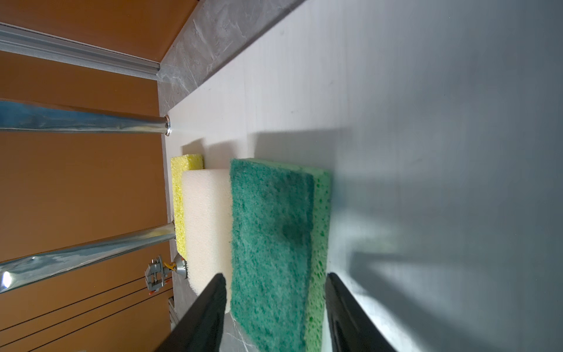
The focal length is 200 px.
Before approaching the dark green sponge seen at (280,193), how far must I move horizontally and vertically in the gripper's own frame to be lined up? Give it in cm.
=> Right: 0.2 cm; up: 3.0 cm
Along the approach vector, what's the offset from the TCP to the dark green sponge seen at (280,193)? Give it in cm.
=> 2.9 cm
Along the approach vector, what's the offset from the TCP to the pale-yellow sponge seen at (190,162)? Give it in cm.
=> 13.2 cm
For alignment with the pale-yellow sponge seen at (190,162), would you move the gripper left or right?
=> Left
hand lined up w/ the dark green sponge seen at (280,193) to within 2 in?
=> Yes
